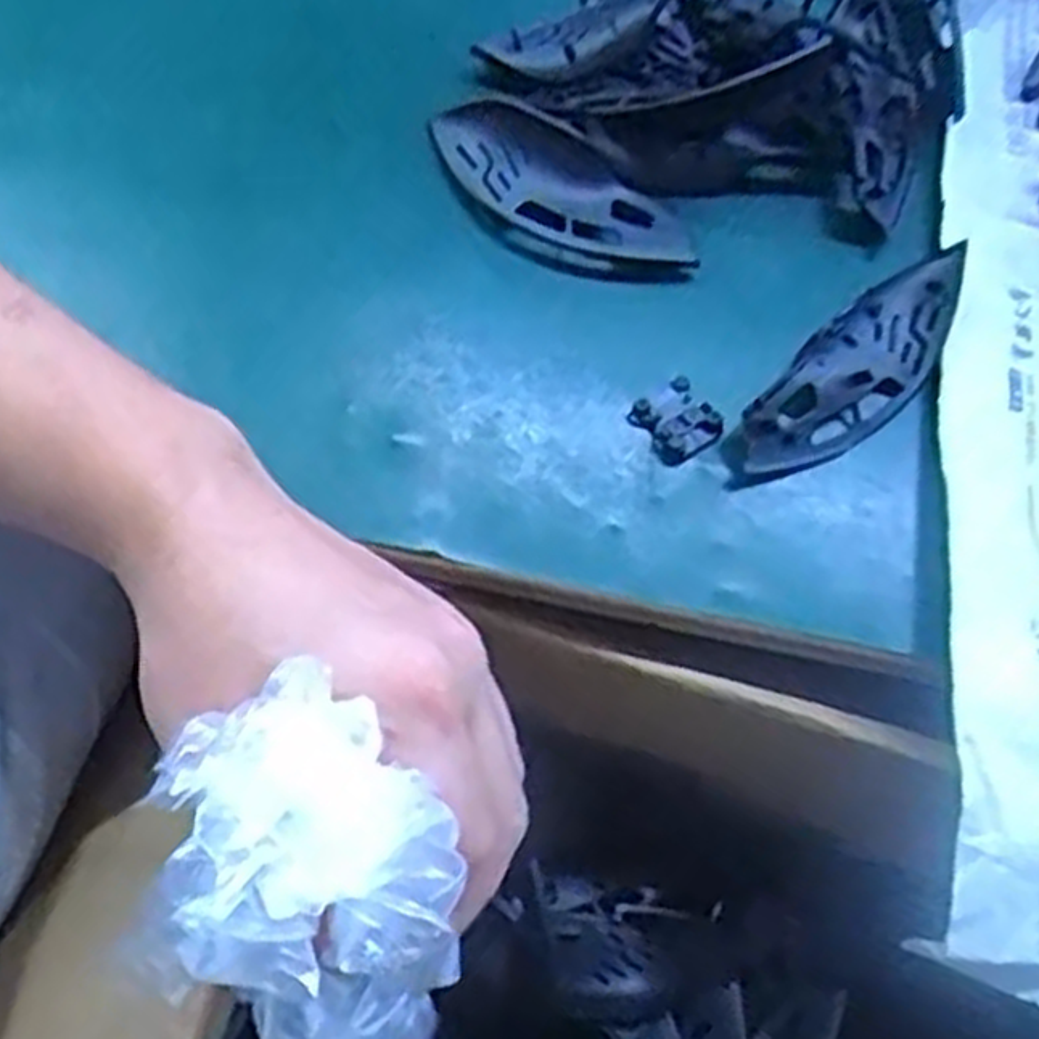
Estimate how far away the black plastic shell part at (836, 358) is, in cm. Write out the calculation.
Endpoints: (723, 459), (965, 260)
True size ≈ 10.3 cm
Size in the image = √((965 - 723)² + (459 - 260)²) = 313 px
Focal length ≈ 1190 px
Distance from the camera = focal length × true size / size in the image = 1190 × 10.3 / 313 = 39.2 cm
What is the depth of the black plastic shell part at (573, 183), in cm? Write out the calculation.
Endpoints: (448, 109), (661, 278)
True size ≈ 9.4 cm
Size in the image = √((661 - 448)² + (278 - 109)²) = 272 px
Distance from the camera = focal length × true size / size in the image = 1190 × 9.4 / 272 = 41.1 cm
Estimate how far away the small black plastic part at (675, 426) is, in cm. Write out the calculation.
Endpoints: (640, 397), (691, 459)
True size ≈ 2.6 cm
Size in the image = √((691 - 640)² + (459 - 397)²) = 80 px
Distance from the camera = focal length × true size / size in the image = 1190 × 2.6 / 80 = 38.7 cm
